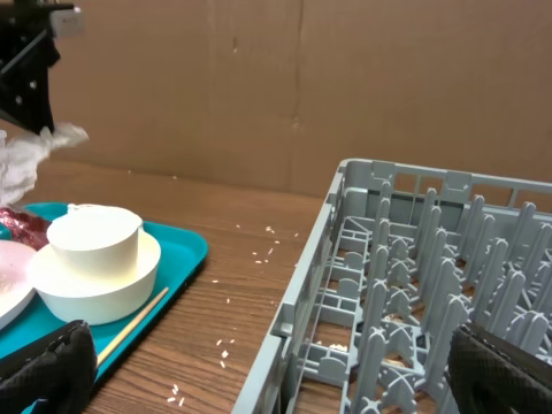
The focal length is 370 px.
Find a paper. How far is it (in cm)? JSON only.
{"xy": [1, 174], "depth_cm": 34.7}
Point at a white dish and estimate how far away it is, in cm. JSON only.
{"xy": [91, 298], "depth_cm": 31.4}
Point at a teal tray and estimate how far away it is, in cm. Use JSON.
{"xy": [183, 243], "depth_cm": 47.6}
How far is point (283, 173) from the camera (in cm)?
63.9
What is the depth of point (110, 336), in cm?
33.1
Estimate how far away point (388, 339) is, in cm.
32.0
